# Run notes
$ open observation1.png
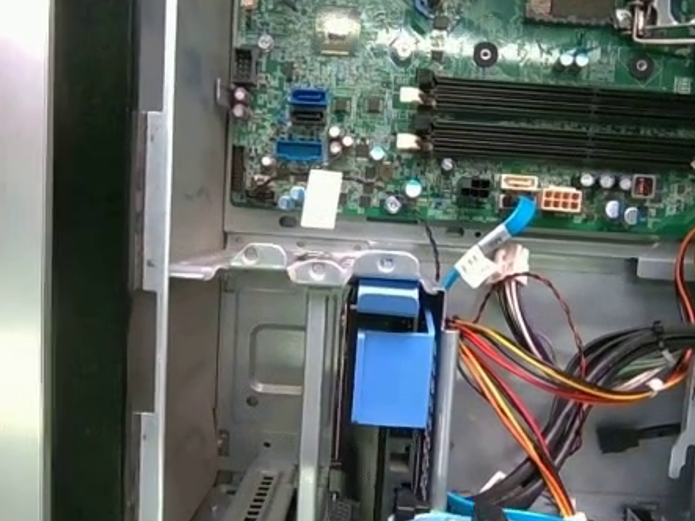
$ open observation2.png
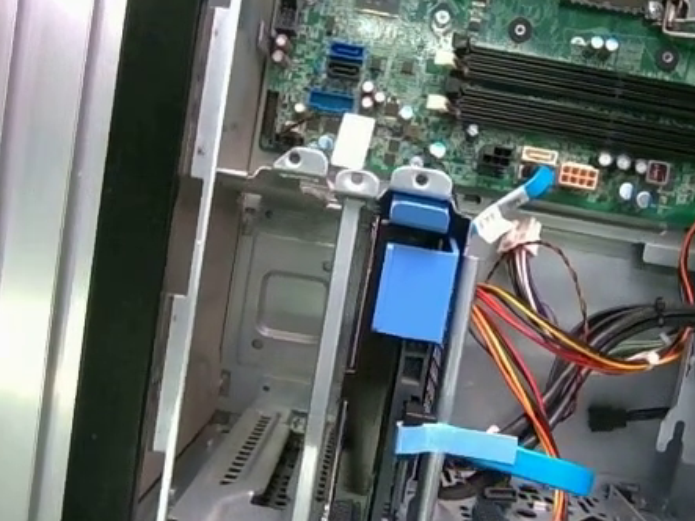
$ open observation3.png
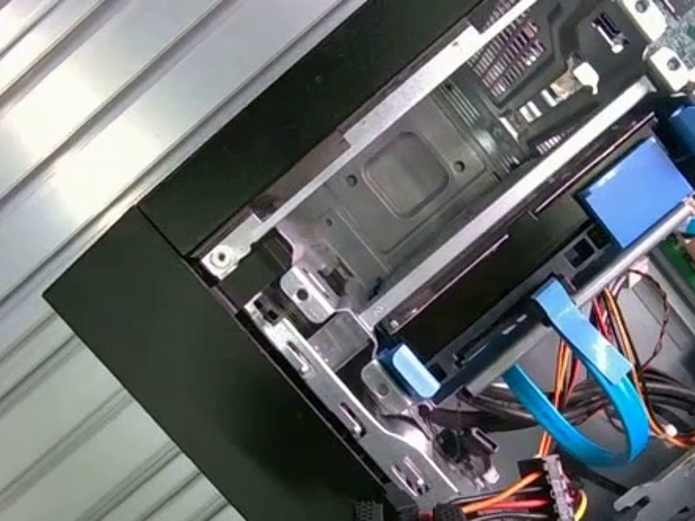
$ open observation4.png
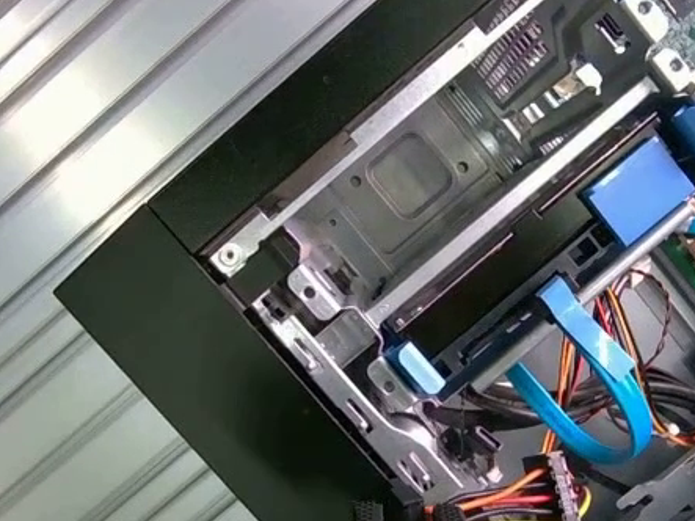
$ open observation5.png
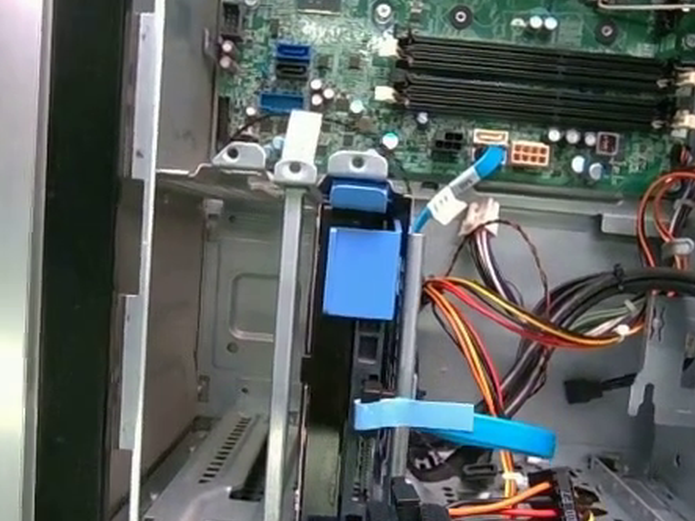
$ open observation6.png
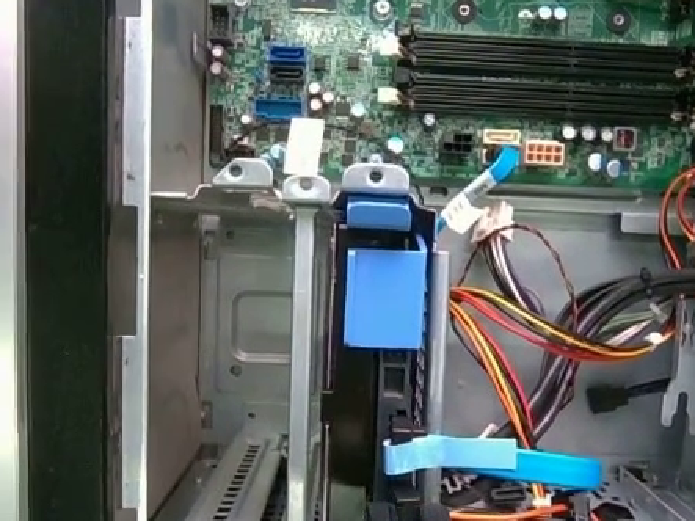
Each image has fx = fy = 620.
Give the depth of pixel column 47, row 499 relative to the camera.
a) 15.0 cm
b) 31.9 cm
a) 15.0 cm
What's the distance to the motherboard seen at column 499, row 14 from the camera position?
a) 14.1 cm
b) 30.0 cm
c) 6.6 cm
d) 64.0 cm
b) 30.0 cm
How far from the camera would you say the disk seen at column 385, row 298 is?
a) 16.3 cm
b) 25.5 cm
a) 16.3 cm
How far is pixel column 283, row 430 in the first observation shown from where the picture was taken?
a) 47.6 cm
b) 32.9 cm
b) 32.9 cm
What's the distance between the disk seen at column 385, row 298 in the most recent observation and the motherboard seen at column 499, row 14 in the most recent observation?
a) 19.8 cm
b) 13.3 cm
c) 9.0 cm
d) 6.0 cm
a) 19.8 cm
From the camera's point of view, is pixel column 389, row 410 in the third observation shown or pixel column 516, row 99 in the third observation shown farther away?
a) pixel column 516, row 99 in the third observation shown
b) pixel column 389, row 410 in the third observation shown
a) pixel column 516, row 99 in the third observation shown
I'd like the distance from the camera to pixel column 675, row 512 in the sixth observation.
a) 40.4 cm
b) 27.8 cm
b) 27.8 cm
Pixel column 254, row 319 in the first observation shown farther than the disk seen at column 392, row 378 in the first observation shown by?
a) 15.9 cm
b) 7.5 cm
a) 15.9 cm
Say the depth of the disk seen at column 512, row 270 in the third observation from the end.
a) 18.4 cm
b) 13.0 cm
a) 18.4 cm
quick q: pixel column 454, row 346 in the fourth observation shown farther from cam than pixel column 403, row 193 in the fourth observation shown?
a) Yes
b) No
b) No
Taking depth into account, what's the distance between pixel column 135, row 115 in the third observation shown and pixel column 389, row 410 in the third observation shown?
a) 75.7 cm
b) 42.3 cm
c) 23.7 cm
c) 23.7 cm
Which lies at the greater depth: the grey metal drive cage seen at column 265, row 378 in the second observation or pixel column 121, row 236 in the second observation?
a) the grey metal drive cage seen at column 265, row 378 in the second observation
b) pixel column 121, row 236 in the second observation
a) the grey metal drive cage seen at column 265, row 378 in the second observation
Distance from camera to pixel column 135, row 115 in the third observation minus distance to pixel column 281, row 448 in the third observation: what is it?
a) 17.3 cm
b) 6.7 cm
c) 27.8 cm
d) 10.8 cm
a) 17.3 cm
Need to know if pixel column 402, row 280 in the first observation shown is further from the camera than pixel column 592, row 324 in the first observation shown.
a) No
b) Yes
a) No
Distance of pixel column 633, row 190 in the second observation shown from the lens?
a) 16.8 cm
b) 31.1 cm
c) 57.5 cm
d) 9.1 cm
b) 31.1 cm
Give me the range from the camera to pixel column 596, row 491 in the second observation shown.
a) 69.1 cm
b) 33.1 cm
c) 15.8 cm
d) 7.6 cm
b) 33.1 cm
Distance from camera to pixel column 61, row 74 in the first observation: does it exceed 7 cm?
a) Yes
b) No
a) Yes
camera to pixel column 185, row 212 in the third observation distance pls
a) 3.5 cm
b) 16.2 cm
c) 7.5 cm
b) 16.2 cm
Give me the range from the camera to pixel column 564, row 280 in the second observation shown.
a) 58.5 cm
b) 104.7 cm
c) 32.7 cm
c) 32.7 cm
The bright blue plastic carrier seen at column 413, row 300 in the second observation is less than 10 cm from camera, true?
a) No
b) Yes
a) No
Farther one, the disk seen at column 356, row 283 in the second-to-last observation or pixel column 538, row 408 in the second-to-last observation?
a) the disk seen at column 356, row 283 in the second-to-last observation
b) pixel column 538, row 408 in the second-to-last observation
b) pixel column 538, row 408 in the second-to-last observation
